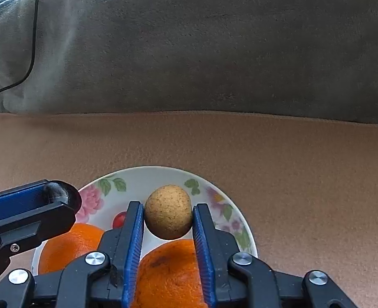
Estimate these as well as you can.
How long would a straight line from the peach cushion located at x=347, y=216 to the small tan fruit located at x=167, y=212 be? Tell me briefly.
About 0.164 m, straight-line.

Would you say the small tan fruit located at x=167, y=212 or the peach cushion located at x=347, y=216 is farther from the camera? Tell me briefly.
The peach cushion is further.

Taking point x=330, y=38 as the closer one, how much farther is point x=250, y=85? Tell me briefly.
Close to 0.061 m.

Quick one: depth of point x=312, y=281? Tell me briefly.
I'd estimate 0.068 m.

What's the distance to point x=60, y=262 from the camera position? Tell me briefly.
Its depth is about 0.139 m.

